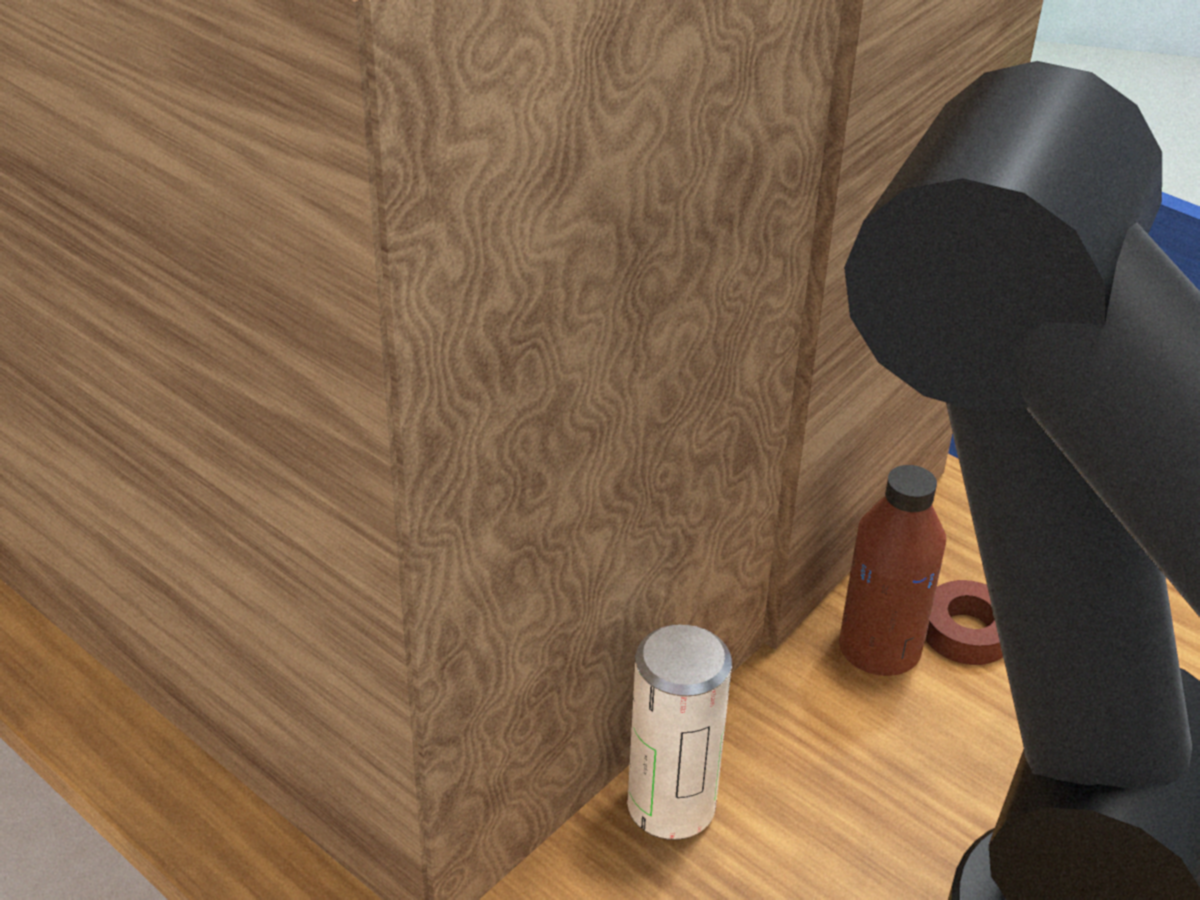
Which is farther out, the point at (x=977, y=356) or the can seen at (x=677, y=730)? Tell me briefly.
Answer:
That's the can seen at (x=677, y=730).
Which is farther out, the point at (x=460, y=869) or the point at (x=796, y=730)? Tell me briefly.
Answer:
That's the point at (x=796, y=730).
Which is farther out, the bottle seen at (x=894, y=576) or the point at (x=462, y=35)? Tell me briefly.
Answer:
That's the bottle seen at (x=894, y=576).
Which is farther out, the point at (x=319, y=795) or the point at (x=1160, y=849)? Tell me briefly.
Answer:
That's the point at (x=319, y=795).
i need the depth for the point at (x=952, y=521)
Answer in cm. Tell me briefly.
Answer:
I'd estimate 116.7 cm.
What is the direct line distance between the bottle seen at (x=894, y=576) and the can seen at (x=677, y=730) (cm)? Tell me briefly.
Answer:
Looks like 19.8 cm.
